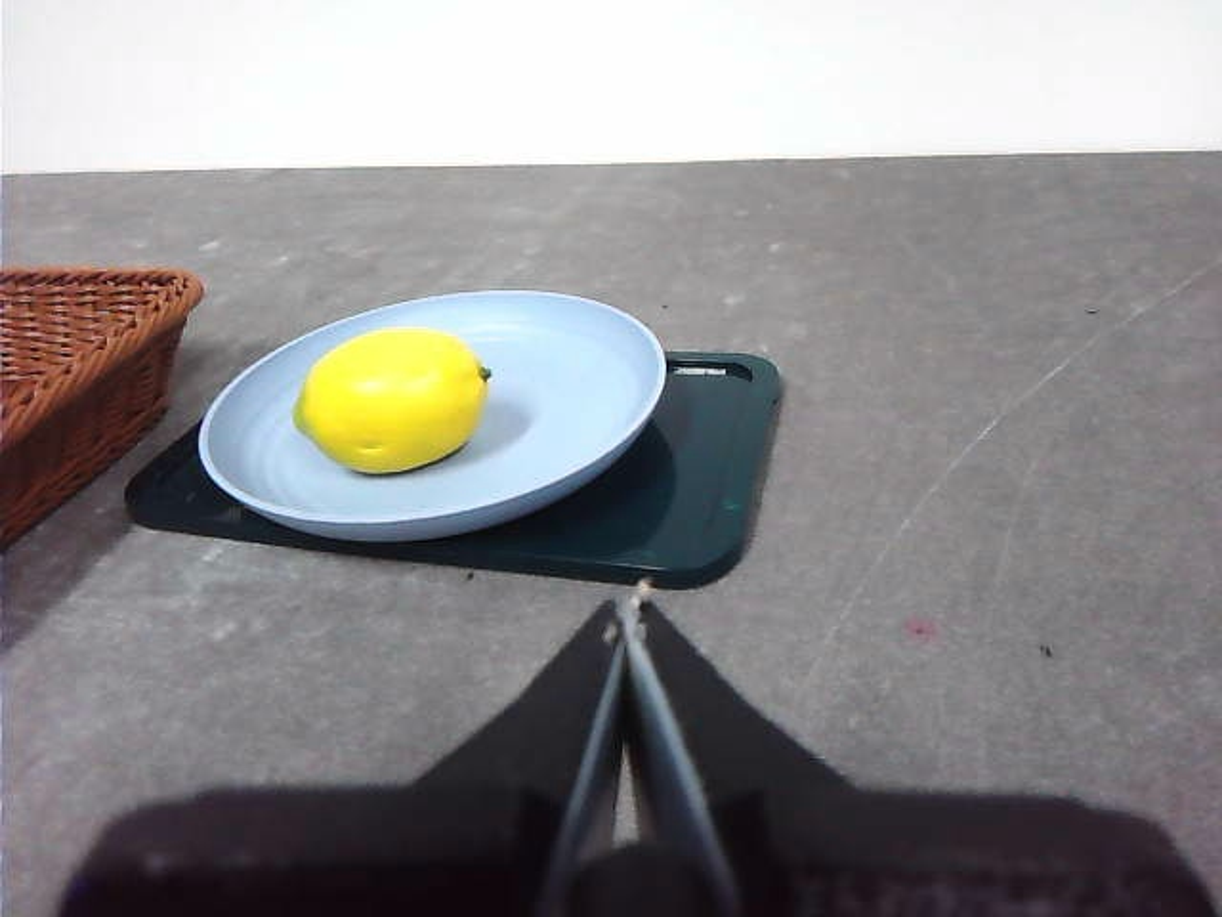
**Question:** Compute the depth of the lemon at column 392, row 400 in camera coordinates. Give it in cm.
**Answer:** Close to 33.7 cm.

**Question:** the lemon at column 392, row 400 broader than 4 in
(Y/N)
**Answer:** N

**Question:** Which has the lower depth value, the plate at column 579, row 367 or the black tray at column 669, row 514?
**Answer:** Closer: the black tray

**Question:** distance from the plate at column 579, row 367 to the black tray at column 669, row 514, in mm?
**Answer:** I'd say 112 mm.

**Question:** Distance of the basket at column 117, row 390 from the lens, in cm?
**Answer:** 38.7 cm.

